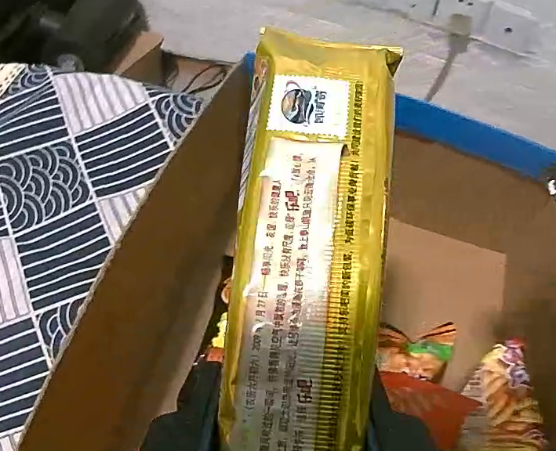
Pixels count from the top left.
How far back from the lens is pixel [246, 25]?
A. 139.8 cm
B. 87.5 cm
C. 54.8 cm
B

Find the distance between pixel [138, 191] and the camera.
A. 13.0 cm
B. 21.6 cm
C. 35.9 cm
D. 7.8 cm
C

Tell me the distance from the viewpoint to pixel [164, 297].
A. 26.2 cm
B. 14.1 cm
C. 48.9 cm
A

